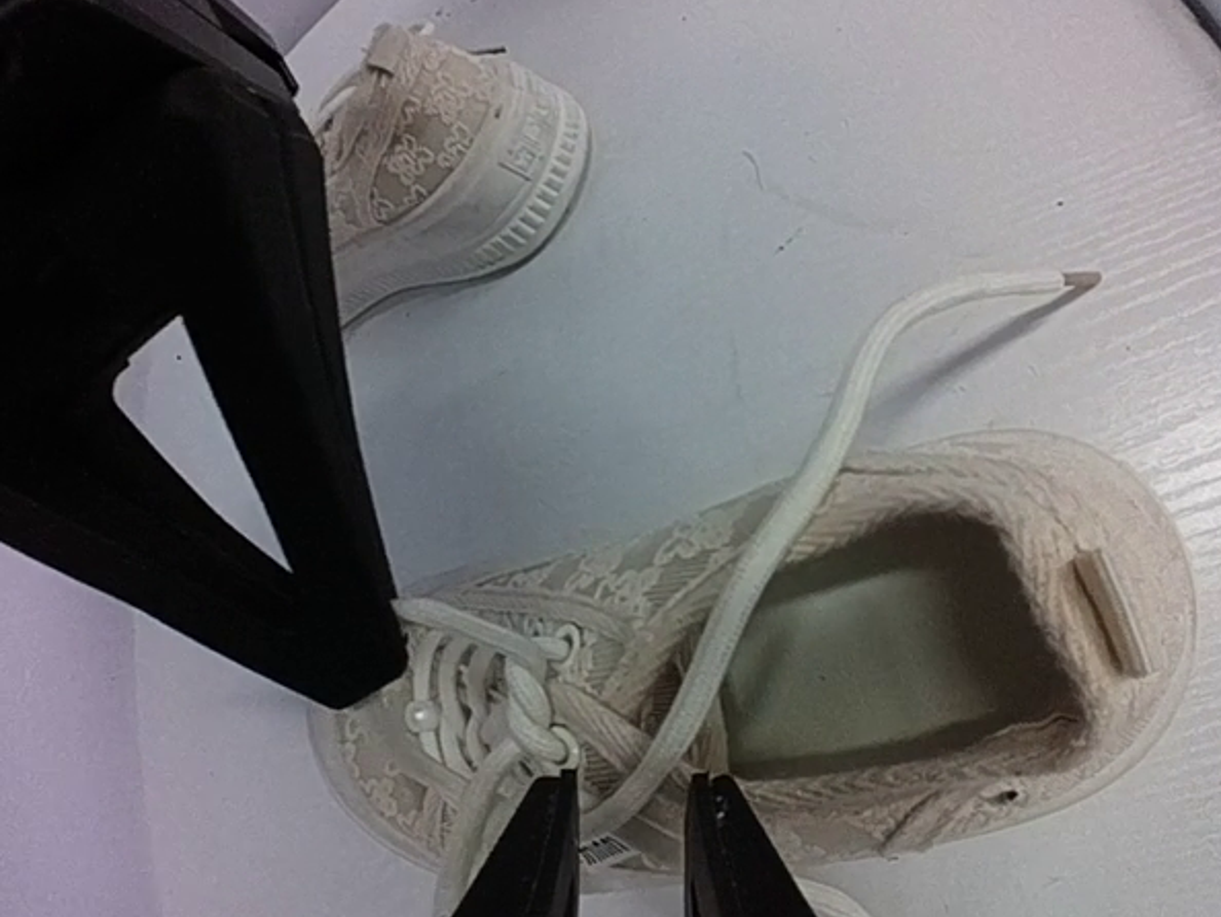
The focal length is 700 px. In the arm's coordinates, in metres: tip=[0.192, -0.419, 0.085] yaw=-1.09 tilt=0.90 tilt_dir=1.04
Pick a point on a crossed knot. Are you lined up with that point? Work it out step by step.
Crossed knot: at (539, 714)
Going straight down, the gripper lands at: (673, 788)
Gap right in the picture: about -0.025 m
Gap up in the picture: about 0.011 m
Picture right, in the arm's axes = (cos(yaw), sin(yaw)) = (cos(-1.09), sin(-1.09)) = (0.462, -0.887)
Picture up, in the arm's axes = (-sin(yaw), cos(yaw)) = (0.887, 0.462)
Move = gap right * picture right + gap up * picture up = -0.025 * (0.462, -0.887) + 0.011 * (0.887, 0.462) = (-0.002, 0.027) m
Target = tip + move = (0.192, -0.419) + (-0.002, 0.027) = (0.190, -0.392) m
Length of the move = sqrt((-0.002)^2 + 0.027^2) = 0.027 m
Lined up (within 0.02 m)? 0.027 >= 0.02, so no
